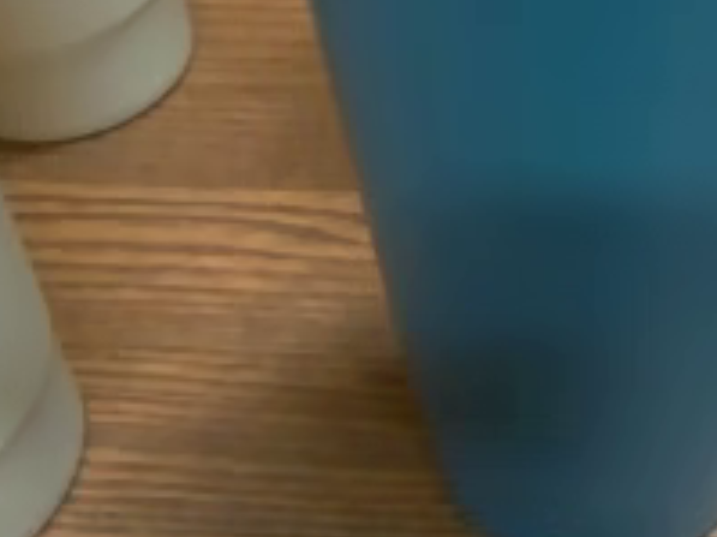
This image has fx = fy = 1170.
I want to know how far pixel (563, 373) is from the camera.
About 17.1 cm
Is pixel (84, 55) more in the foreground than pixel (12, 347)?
Nope
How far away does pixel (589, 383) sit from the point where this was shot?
About 17.2 cm
